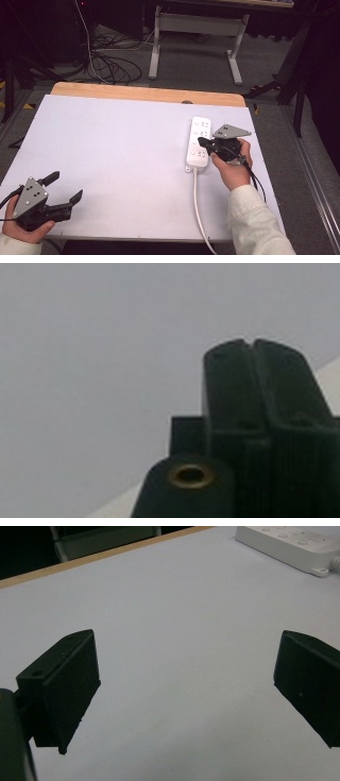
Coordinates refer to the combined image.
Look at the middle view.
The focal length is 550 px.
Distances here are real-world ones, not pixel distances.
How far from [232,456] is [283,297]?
0.653 feet

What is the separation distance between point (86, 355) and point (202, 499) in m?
0.175

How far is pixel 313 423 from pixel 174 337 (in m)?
0.170

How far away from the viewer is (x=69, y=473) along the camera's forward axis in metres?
0.202

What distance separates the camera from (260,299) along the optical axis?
26.1cm

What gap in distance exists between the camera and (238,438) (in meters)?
0.077

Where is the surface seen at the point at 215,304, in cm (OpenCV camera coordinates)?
(2.2, -4.1, 25.7)

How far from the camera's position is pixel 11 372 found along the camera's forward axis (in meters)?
0.228

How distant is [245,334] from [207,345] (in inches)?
0.76

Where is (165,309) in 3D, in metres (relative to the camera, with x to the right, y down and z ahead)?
(-0.002, -0.038, 0.254)

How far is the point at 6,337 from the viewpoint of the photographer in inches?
9.37

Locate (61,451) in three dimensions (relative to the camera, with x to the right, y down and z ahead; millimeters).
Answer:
(-40, 22, 208)

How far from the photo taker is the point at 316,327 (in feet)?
0.829

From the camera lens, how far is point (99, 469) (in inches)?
8.05

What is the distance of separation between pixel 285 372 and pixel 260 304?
0.174m

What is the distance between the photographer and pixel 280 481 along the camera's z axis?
7.7 cm

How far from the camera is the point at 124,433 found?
0.702ft
